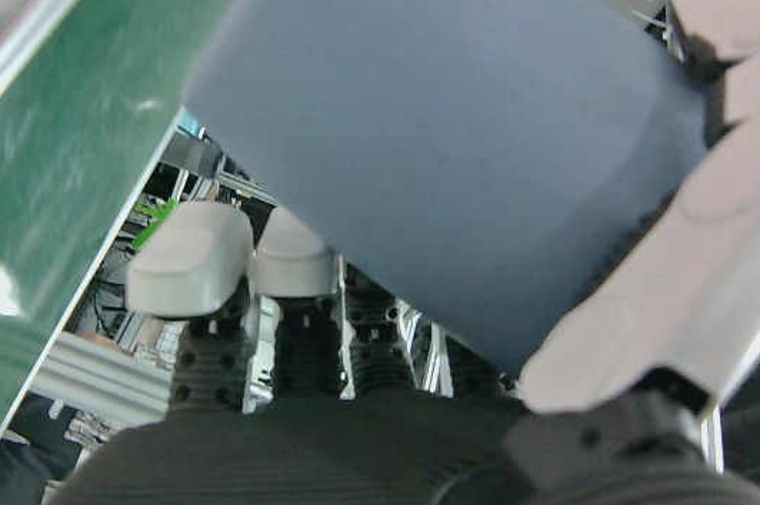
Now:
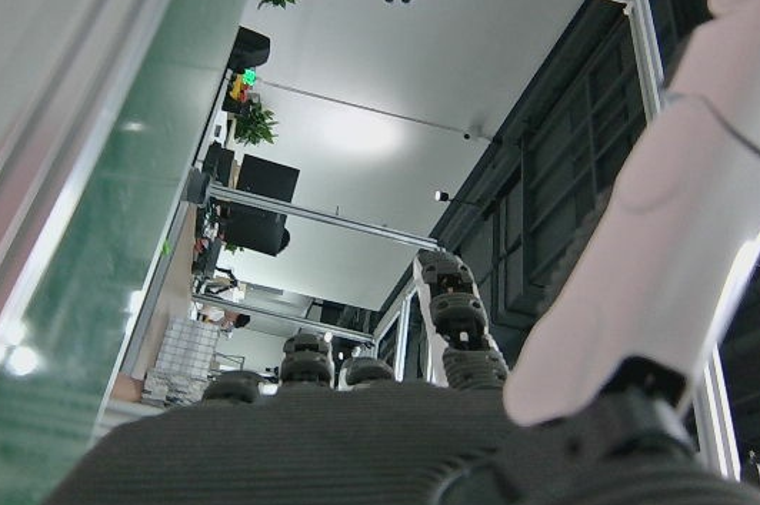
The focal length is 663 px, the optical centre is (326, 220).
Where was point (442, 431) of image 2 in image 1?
on the gripper
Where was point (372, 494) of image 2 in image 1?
on the gripper
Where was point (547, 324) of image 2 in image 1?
on the gripper
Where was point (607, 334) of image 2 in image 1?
on the gripper
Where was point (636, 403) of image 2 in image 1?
on the gripper
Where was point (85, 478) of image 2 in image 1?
on the gripper
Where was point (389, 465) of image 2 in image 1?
on the gripper
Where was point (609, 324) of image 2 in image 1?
on the gripper
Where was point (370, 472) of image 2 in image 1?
on the gripper
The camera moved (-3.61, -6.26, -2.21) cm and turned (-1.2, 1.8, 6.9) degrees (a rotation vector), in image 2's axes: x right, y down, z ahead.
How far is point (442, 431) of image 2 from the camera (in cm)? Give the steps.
Match in image 1: it moves with the camera, so can't triangulate
Depth ≈ 8.8 cm
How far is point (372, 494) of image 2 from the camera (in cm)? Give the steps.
Match in image 1: it moves with the camera, so can't triangulate
Depth ≈ 7.8 cm
